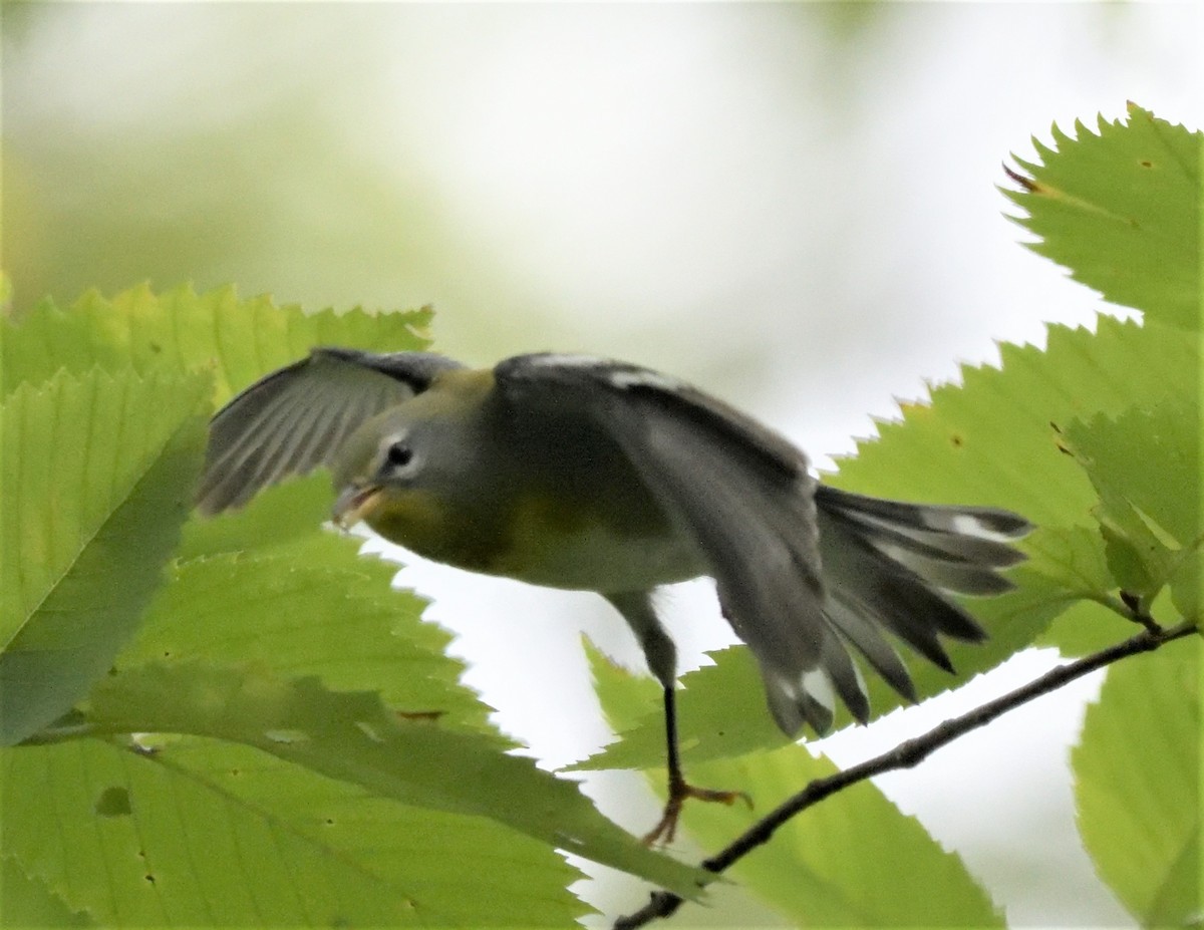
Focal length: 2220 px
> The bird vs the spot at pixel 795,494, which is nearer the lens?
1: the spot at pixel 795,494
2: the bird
1
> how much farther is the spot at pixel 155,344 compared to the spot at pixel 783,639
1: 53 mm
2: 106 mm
1
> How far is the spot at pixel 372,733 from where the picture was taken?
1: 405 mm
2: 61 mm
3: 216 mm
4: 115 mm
3
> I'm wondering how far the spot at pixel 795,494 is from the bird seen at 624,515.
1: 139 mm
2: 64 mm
2
